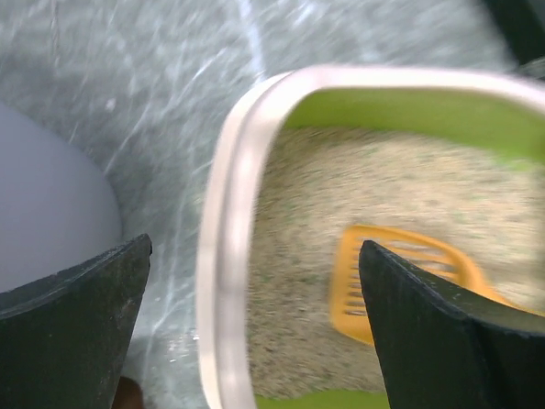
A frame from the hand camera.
(1) Which sits closer to the camera, point column 26, row 102 or point column 412, row 399, in this frame?
a: point column 412, row 399
b: point column 26, row 102
Solution: a: point column 412, row 399
(2) Which sits closer to the camera, point column 184, row 249 or point column 39, row 359, in this frame?
a: point column 184, row 249
b: point column 39, row 359
Solution: b: point column 39, row 359
(3) Range to point column 361, row 407?
a: 31.0 cm
b: 55.6 cm
Solution: a: 31.0 cm
(4) How far away from the viewer does point column 283, row 315 sit?
a: 66.3 cm
b: 32.6 cm
Solution: b: 32.6 cm
(5) Compute the depth of point column 277, row 301 in camera coordinates.
a: 69.7 cm
b: 32.6 cm
c: 149.1 cm
Solution: b: 32.6 cm
(6) Compute the norm of the vector from point column 361, row 407 to point column 283, row 315.
a: 17.6 cm
b: 3.5 cm
c: 6.0 cm
d: 10.3 cm
Solution: d: 10.3 cm
